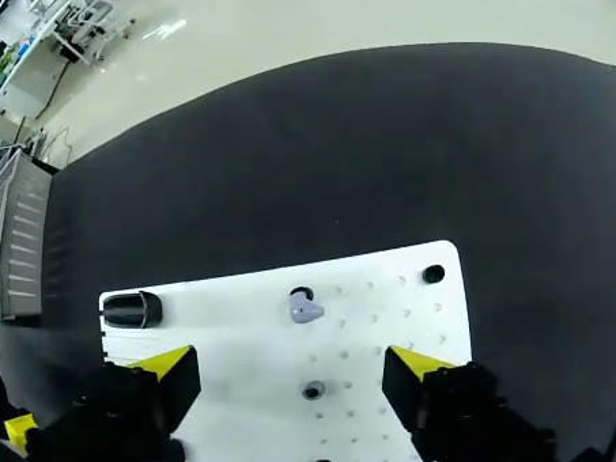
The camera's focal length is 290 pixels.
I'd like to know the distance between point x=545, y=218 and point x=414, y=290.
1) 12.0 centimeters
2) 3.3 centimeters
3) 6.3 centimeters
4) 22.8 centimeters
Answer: 1)
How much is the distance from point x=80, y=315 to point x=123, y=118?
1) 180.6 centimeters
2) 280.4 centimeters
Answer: 1)
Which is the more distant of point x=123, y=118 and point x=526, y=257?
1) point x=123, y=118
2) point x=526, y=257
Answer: 1)
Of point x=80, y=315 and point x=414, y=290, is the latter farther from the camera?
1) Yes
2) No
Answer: 2)
